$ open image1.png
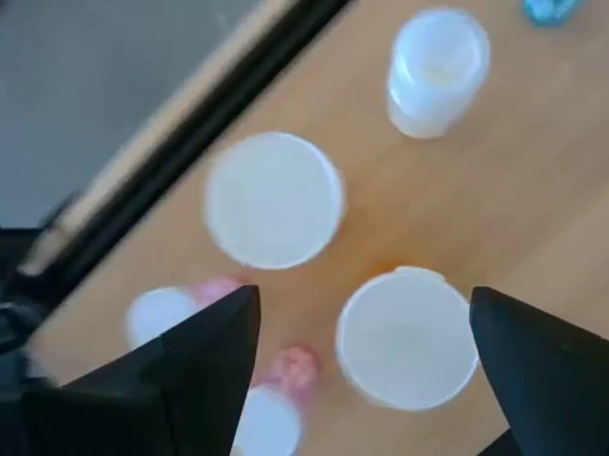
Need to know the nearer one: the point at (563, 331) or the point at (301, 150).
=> the point at (563, 331)
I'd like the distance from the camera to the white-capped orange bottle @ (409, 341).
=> about 5.1 inches
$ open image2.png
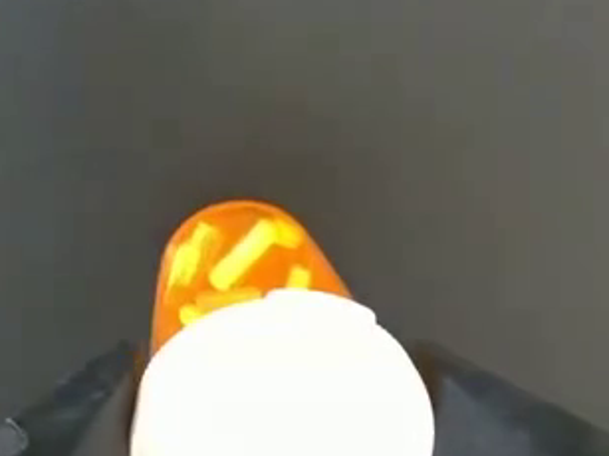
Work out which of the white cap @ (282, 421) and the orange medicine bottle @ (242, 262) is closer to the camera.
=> the white cap
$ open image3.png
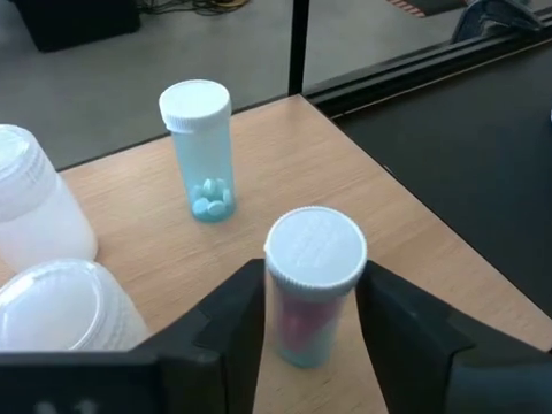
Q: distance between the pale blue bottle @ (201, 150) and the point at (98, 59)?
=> about 90.6 inches
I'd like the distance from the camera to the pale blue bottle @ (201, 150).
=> about 5.8 inches
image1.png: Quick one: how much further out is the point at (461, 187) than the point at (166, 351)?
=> about 4.6 inches
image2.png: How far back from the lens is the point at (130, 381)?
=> about 3.4 inches
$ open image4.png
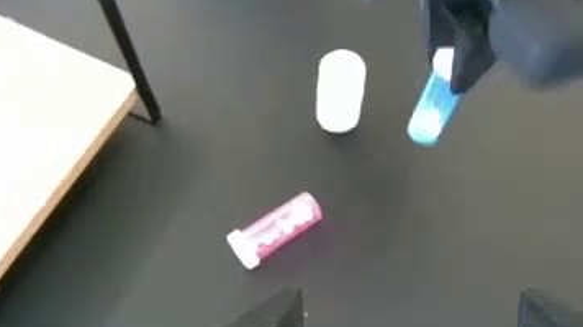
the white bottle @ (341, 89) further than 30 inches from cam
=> no
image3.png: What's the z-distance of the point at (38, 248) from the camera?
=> about 5.5 inches
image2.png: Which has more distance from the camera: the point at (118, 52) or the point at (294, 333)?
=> the point at (118, 52)
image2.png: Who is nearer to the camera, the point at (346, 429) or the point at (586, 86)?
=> the point at (346, 429)
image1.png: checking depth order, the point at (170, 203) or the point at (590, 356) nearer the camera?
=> the point at (590, 356)
